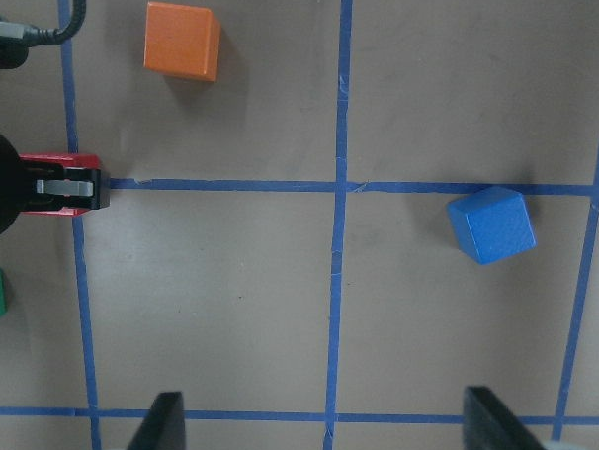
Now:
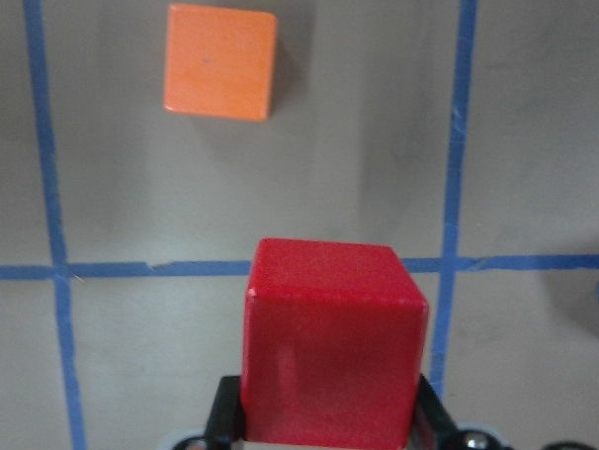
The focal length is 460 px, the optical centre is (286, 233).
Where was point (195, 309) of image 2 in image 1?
[164, 215]
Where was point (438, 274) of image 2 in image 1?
[334, 193]
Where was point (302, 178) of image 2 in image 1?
[239, 123]
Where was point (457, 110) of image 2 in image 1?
[341, 78]
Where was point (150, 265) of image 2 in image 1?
[134, 182]
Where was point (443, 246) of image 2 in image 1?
[336, 173]
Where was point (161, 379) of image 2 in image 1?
[140, 266]
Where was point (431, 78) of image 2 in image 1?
[324, 56]
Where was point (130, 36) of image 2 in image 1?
[125, 24]
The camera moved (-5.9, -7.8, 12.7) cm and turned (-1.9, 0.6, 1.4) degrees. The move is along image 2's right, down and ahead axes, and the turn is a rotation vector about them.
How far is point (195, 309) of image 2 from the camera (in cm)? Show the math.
Match in image 1: (164, 215)
Lens distortion: small
With the camera's turn undone = (164, 215) rotated by (1.9, -0.6, -1.4) degrees = (158, 203)
Parallax in y = 203 - 309 = -106 px
Pixels from centre = 203 - 233 = -30 px
Depth = (focal length * move down - pixels from centre * move ahead) / parallax = (460 * (-7.8) - (-30) * 12.7) / (-106) = (-3588 - (-381)) / (-106) = -3207 / (-106) = 30.3 cm
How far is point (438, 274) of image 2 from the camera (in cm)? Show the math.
Match in image 1: (334, 193)
Lens distortion: small
With the camera's turn undone = (334, 193) rotated by (1.9, -0.6, -1.4) degrees = (328, 177)
Parallax in x = 328 - 438 = -110 px
Pixels from centre = 328 - 286 = 42 px
Depth = (focal length * move right - pixels from centre * move ahead) / parallax = (460 * (-5.9) - 42 * 12.7) / (-110) = (-2714 - 533.4) / (-110) = -3247.4 / (-110) = 29.5 cm
